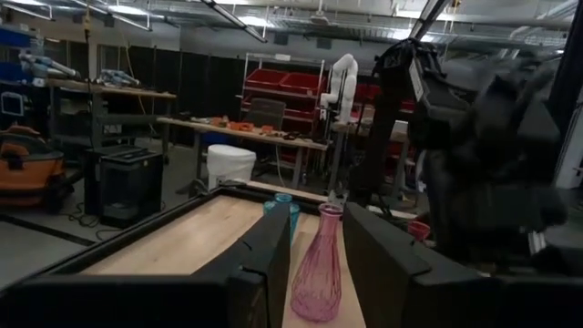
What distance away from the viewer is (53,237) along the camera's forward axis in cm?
197.3

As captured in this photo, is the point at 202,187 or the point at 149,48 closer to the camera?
the point at 202,187

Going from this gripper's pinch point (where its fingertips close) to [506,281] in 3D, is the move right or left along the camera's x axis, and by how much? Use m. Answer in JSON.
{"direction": "right", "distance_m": 0.017}

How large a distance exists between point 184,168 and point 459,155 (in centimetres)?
407.5

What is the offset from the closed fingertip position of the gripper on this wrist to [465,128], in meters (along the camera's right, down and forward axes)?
(0.149, -0.055, 0.161)

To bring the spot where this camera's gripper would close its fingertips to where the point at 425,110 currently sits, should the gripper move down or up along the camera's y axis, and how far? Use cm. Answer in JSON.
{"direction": "up", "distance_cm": 8.7}

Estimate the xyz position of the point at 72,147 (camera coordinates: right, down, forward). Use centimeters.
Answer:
(-237.6, -21.2, 314.0)

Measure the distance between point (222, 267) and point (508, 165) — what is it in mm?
285

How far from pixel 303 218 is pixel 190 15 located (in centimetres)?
529.2

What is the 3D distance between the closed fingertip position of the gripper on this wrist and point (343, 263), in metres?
0.46

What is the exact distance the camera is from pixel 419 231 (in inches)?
17.95

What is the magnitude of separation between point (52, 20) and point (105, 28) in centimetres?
63.0

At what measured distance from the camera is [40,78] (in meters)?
3.08

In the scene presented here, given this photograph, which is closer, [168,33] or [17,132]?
[17,132]

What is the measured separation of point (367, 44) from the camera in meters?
4.72

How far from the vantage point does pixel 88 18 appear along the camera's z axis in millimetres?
4364

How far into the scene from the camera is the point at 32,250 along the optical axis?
180.6 centimetres

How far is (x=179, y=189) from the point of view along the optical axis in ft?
10.55

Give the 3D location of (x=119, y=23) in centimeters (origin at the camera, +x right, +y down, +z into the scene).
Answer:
(-287.6, -237.9, 483.8)

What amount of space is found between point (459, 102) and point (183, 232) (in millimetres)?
509

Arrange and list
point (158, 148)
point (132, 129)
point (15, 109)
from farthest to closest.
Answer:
point (158, 148)
point (132, 129)
point (15, 109)

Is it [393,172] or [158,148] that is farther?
[158,148]

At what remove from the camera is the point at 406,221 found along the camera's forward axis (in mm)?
726

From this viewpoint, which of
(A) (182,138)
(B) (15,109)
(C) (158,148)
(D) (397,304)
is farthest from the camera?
(A) (182,138)

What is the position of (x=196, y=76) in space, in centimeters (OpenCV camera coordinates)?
(-148.6, -137.5, 450.2)

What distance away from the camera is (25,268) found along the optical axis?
1643 millimetres

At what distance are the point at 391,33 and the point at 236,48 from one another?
98.25 inches
